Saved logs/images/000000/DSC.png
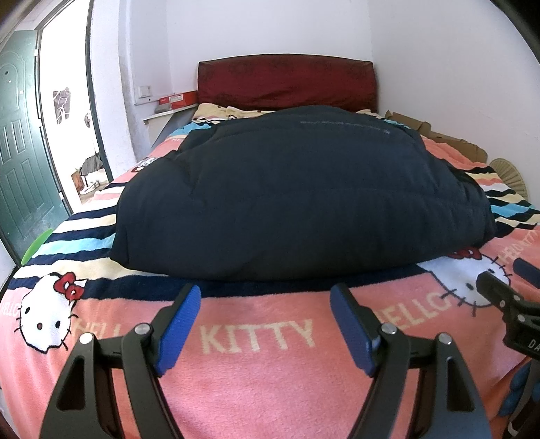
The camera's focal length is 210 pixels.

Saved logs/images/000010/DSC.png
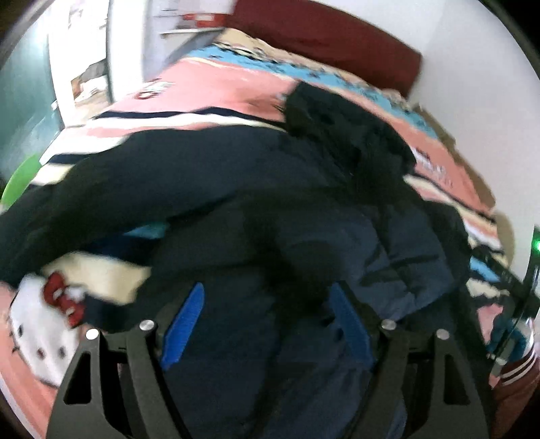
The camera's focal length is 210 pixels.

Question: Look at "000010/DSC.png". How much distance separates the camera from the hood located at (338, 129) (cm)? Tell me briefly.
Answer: I'd say 28.2 centimeters.

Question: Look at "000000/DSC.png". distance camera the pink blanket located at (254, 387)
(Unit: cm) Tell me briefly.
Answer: Maybe 11.3 centimeters.

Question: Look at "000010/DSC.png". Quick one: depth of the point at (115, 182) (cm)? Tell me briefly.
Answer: Close to 16.9 centimeters.

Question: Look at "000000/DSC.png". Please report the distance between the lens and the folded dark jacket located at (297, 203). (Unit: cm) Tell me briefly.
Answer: Looks like 16.2 centimeters.

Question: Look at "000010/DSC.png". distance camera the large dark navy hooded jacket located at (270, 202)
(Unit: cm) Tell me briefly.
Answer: Roughly 22.5 centimeters.

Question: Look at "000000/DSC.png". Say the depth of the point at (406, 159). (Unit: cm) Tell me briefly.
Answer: 18.4 centimeters, roughly.

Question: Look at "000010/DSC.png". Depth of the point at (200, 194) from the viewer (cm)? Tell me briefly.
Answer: 20.9 centimeters, roughly.

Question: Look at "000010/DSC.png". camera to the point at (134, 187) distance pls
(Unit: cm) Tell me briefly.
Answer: Approximately 17.9 centimeters.

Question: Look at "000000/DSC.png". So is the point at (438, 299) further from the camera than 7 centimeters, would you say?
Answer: yes

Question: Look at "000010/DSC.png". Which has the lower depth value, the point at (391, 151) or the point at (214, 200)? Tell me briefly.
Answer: The point at (214, 200) is in front.

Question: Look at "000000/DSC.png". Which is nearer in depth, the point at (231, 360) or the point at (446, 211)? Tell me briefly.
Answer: The closer one is the point at (231, 360).

